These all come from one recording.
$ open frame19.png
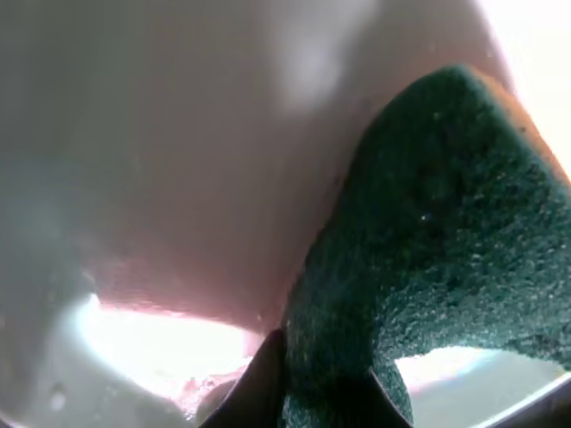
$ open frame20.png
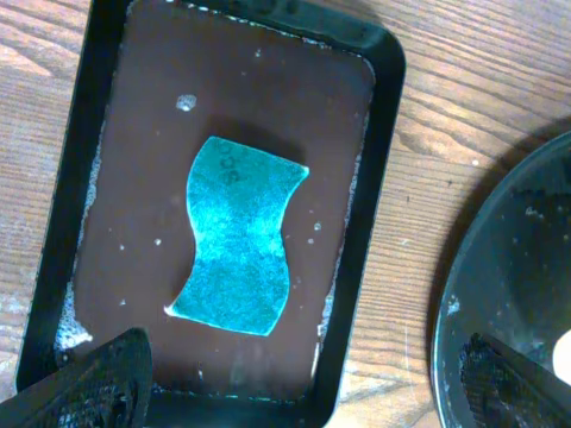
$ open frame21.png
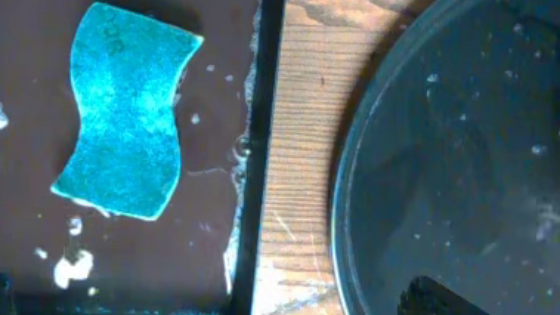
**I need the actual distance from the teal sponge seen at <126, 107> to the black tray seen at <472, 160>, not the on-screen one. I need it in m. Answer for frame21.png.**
0.236

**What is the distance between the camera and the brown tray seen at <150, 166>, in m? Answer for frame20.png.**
0.260

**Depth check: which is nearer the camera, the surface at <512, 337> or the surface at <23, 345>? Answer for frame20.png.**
surface at <23, 345>

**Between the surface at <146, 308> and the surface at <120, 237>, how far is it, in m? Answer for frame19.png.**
0.021

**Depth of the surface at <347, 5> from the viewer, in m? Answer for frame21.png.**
0.320

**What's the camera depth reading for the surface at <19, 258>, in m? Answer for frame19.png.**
0.094

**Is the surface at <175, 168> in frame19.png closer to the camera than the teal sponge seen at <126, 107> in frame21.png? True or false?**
true

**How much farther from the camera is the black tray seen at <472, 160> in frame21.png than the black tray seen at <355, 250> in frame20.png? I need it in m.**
0.083

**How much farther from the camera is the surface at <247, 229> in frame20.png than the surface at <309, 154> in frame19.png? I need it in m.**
0.162

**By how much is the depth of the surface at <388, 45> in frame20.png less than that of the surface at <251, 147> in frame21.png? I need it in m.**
0.060

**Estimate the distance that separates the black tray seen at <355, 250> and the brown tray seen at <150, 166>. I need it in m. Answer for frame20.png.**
0.149

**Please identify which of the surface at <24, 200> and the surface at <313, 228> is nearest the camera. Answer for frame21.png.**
surface at <24, 200>

